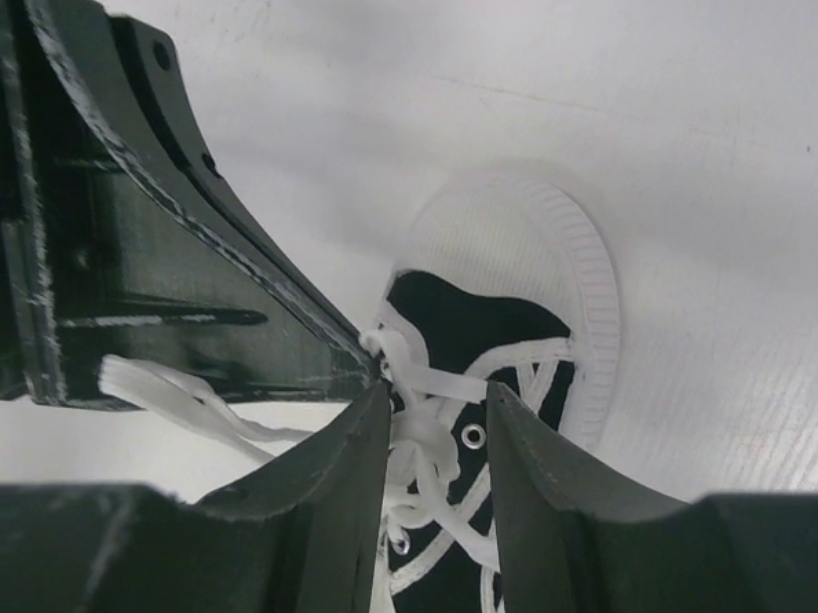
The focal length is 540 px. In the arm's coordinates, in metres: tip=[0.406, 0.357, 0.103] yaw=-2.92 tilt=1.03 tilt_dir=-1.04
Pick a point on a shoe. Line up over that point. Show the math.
Shoe: pixel (503, 296)
Going straight down, the gripper lands at: (533, 388)
Offset right in the image: about 0.001 m
Offset up in the image: about 0.035 m
Image right, in the arm's axes = (cos(yaw), sin(yaw)) = (cos(-2.92), sin(-2.92)) = (-0.976, -0.220)
Image up, in the arm's axes = (-sin(yaw), cos(yaw)) = (0.220, -0.976)
Move = offset right * image right + offset up * image up = 0.001 * (-0.976, -0.220) + 0.035 * (0.220, -0.976) = (0.007, -0.034) m
Goal = tip + move = (0.406, 0.357) + (0.007, -0.034) = (0.413, 0.323) m
Distance to move = sqrt(0.007^2 + (-0.034)^2) = 0.035 m
Lined up to begin with (within 0.02 m)? 0.035 >= 0.02, so no
